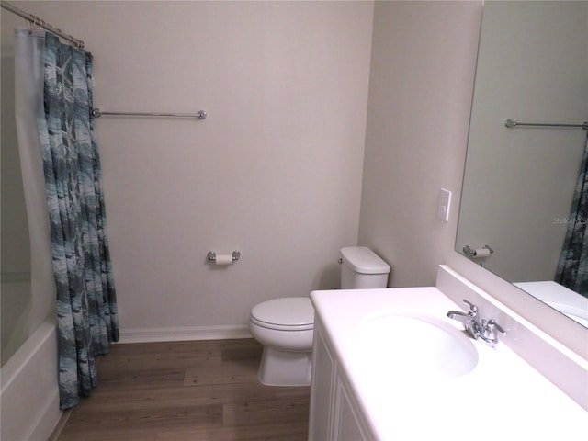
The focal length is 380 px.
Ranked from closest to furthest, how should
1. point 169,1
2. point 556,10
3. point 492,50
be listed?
point 556,10 → point 492,50 → point 169,1

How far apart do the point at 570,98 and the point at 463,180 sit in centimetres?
47

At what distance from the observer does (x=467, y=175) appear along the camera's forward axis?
55.9 inches

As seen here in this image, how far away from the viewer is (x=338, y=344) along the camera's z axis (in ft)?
3.63

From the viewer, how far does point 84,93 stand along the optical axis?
6.80 feet

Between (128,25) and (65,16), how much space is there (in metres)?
0.33

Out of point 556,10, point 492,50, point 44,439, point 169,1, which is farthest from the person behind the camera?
point 169,1

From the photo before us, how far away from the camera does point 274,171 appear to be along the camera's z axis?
2492 mm

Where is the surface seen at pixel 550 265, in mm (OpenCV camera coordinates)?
(713, 124, 1058)

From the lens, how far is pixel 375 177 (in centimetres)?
235

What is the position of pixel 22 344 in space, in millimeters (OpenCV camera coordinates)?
(-1217, 558, 1707)

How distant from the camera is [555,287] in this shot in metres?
1.05

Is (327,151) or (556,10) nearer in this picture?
(556,10)

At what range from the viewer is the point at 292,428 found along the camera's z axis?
1903 millimetres

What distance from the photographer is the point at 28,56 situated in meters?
1.68

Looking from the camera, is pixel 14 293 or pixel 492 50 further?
pixel 14 293

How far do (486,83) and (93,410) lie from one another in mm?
2347

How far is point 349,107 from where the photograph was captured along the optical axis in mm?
2467

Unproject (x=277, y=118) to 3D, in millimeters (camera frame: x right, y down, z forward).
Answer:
(-108, -652, 2424)

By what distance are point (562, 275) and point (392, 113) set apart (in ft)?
4.31

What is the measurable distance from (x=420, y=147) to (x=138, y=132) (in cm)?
165

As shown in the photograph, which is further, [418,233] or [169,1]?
[169,1]

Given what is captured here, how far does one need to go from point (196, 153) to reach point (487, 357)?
1.94 m
